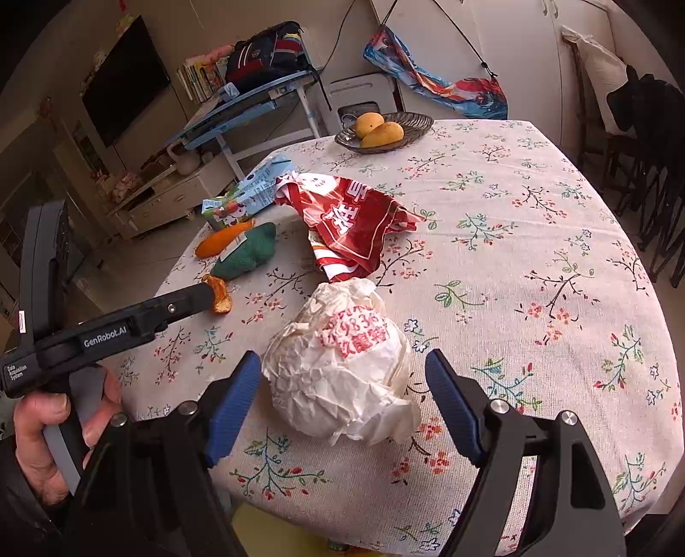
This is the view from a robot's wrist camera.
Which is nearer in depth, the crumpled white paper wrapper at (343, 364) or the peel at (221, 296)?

The crumpled white paper wrapper, by the look of it.

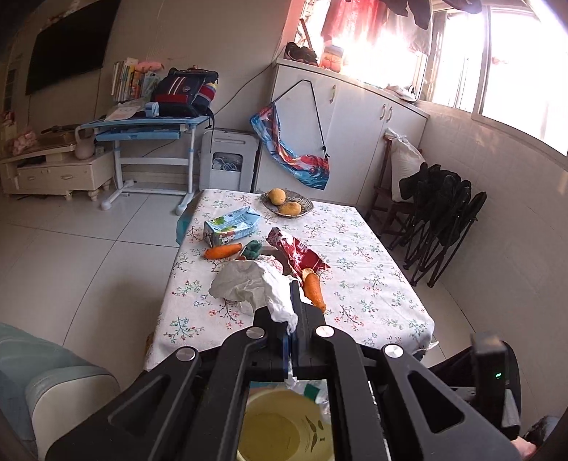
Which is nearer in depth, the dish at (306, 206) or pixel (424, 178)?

The dish at (306, 206), by the look of it.

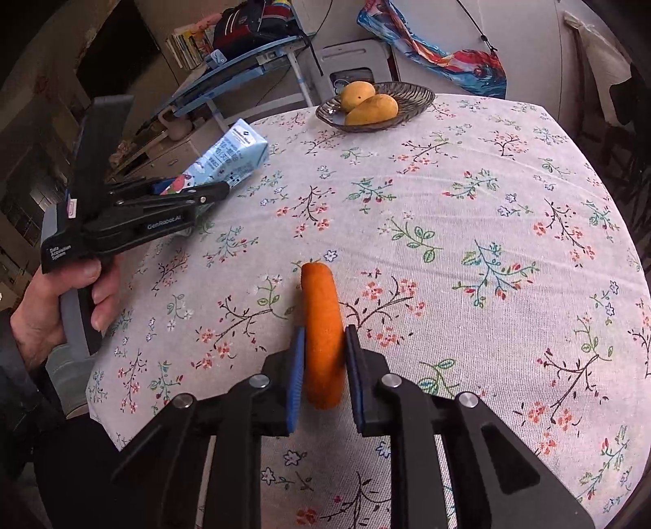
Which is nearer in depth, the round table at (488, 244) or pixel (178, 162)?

The round table at (488, 244), by the look of it.

